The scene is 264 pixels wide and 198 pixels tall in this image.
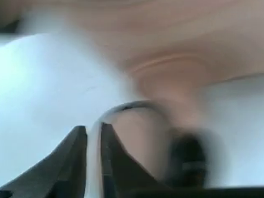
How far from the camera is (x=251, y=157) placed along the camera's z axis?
0.193 m

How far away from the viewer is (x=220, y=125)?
209mm

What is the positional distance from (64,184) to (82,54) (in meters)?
0.218

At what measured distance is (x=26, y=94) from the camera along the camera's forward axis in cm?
29.4

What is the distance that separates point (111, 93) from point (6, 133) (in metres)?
0.103

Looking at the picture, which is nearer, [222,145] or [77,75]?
[222,145]

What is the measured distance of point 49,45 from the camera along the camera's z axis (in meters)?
0.311

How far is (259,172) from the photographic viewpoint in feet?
0.616

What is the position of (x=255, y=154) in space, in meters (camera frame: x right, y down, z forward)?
(0.069, 0.031, 0.193)

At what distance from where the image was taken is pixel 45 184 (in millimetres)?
81

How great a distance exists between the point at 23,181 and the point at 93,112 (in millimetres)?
171

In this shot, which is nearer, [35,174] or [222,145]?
[35,174]

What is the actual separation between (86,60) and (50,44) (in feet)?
0.174

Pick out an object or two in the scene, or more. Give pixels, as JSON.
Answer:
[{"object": "blurred wheel", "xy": [158, 128]}]

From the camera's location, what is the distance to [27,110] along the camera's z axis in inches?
11.13

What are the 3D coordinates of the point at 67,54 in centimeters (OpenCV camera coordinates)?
(-5.9, -4.1, 29.6)

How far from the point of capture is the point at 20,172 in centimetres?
25.5

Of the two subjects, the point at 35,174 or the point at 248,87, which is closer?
the point at 35,174
